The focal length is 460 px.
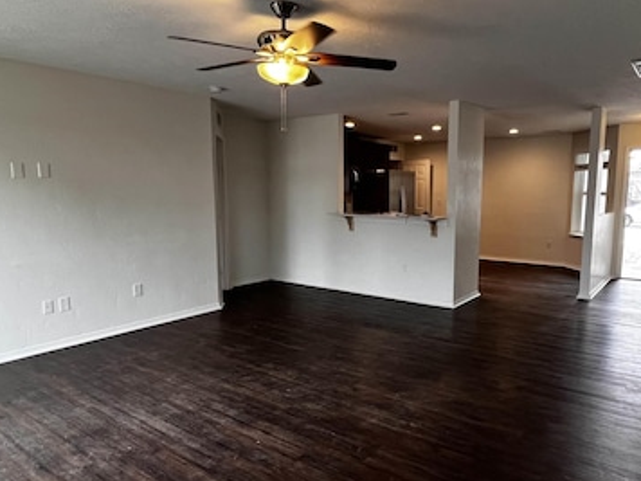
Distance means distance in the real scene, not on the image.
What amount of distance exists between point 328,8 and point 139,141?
293 cm

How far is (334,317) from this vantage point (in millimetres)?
5294

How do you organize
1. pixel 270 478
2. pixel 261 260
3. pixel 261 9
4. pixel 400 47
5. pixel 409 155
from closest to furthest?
pixel 270 478
pixel 261 9
pixel 400 47
pixel 261 260
pixel 409 155

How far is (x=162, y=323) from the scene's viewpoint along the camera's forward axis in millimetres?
5240

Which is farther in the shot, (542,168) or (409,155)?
(409,155)

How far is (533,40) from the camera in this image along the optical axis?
310 centimetres

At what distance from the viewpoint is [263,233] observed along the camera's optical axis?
24.2ft

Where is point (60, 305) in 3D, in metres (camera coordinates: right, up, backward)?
(-2.36, -0.61, -4.52)

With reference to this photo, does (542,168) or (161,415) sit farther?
(542,168)

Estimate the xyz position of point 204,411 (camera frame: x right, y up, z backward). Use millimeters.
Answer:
(-749, -1142, -3128)

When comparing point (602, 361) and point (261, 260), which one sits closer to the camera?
point (602, 361)

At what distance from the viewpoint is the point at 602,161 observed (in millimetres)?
6271

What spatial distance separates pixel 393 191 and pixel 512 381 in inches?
227

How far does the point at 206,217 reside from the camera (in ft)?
18.5

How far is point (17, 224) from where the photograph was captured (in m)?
4.23

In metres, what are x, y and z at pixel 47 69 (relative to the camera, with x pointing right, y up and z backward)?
(-2.32, 1.47, -4.34)

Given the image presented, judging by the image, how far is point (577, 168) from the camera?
25.3 feet

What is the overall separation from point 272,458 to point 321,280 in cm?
443

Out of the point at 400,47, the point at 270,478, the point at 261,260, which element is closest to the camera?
the point at 270,478

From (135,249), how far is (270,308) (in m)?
1.67

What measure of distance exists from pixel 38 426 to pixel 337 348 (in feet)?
7.47

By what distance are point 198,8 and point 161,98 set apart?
97.1 inches

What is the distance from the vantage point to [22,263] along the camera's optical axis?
4279 millimetres
